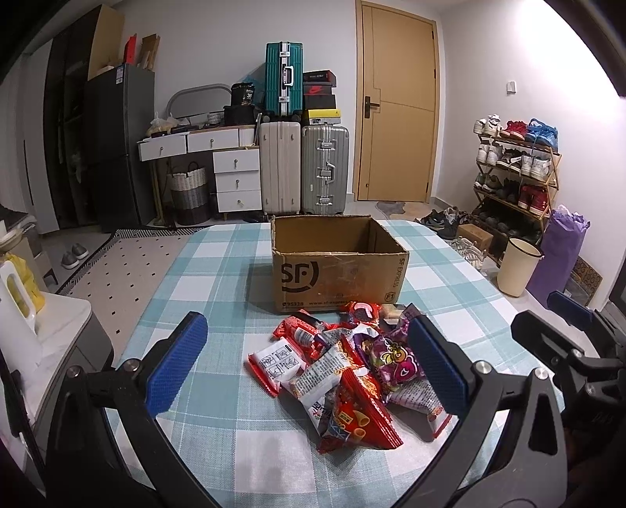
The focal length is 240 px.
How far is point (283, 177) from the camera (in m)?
2.150
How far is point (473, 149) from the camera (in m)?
2.114
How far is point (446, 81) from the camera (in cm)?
227.8
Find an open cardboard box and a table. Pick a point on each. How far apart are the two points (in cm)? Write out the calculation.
Open cardboard box: pixel (337, 266), depth ≈ 41.3 cm
Table: pixel (219, 274), depth ≈ 57.3 cm
Difference across the image ≈ 27.2 cm
Depth difference = 57.3 − 41.3 = 16.0 cm
Distance = √(difference across the image² + depth difference²) = √(27.2² + 16.0²) = 31.6 cm
